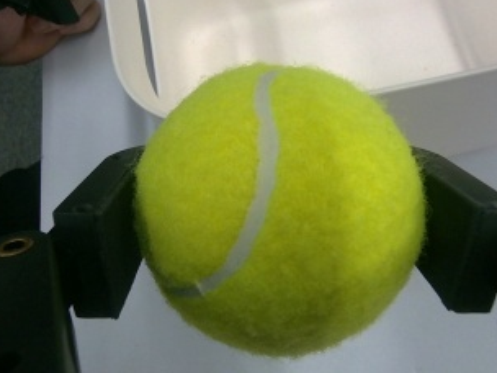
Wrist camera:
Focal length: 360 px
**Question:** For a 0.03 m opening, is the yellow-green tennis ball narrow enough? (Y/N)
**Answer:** N

